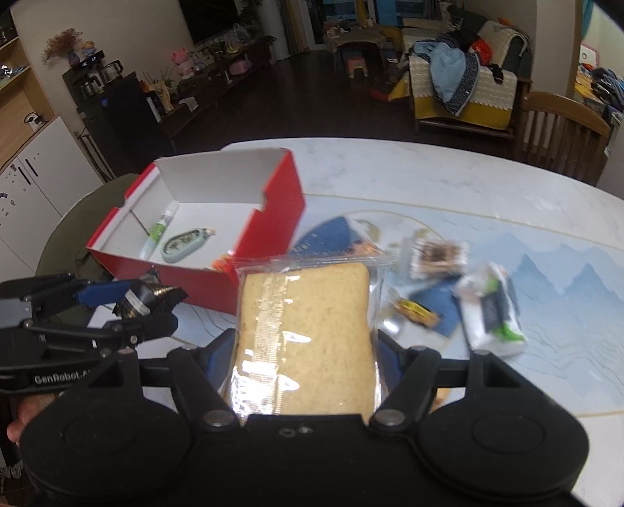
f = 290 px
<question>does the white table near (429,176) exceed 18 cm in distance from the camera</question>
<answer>Yes.</answer>
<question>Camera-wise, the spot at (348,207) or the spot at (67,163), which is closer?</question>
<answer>The spot at (348,207) is nearer.</answer>
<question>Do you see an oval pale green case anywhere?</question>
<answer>Yes.</answer>
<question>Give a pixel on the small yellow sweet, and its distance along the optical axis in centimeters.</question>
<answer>(413,310), 30.6 cm</answer>
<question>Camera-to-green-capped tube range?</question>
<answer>It's 47.9 cm away.</answer>
